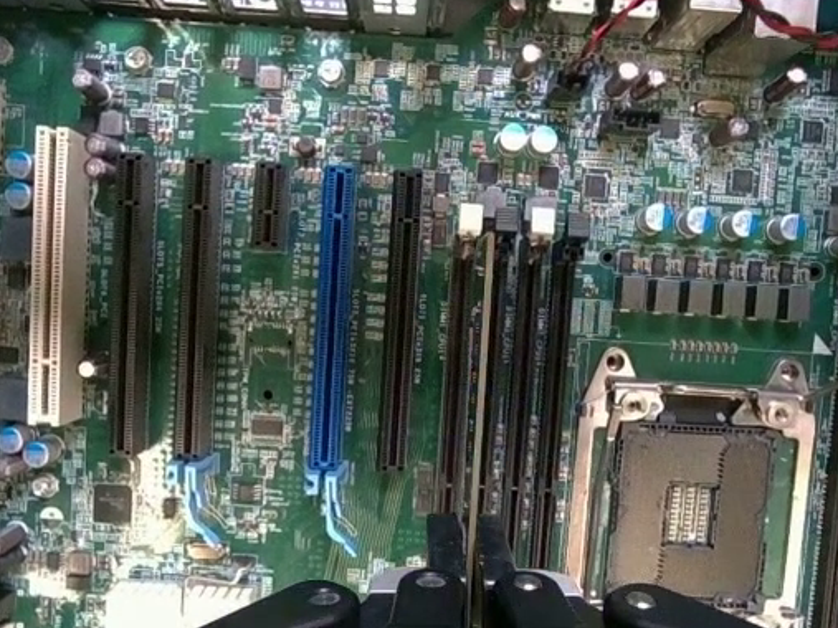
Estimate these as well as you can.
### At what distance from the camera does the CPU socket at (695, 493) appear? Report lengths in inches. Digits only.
8.0

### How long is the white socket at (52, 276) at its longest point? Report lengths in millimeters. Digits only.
84

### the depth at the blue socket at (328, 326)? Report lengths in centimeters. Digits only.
19.3

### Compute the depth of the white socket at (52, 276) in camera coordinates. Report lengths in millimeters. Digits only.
182

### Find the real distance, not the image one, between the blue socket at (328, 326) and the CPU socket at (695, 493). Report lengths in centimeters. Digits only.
12.6

